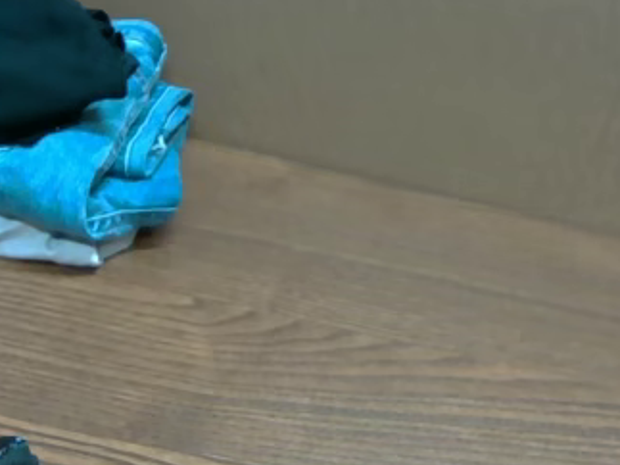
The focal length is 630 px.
Question: does the surface at (x=590, y=70) exceed 90cm in distance from the camera
Answer: no

Question: Determine whether the surface at (x=135, y=98) or the surface at (x=500, y=216) is closer to the camera.
Answer: the surface at (x=135, y=98)

Question: I need to know which is nearer the camera, the surface at (x=221, y=294) or the surface at (x=519, y=166).
Answer: the surface at (x=221, y=294)

Question: Report the point-to-point distance between the surface at (x=135, y=98) and the surface at (x=500, y=216). Roughly is fine.
Answer: 35cm

Question: Give me the range from the camera to the surface at (x=417, y=164). Roughly is fine.
Answer: 61cm

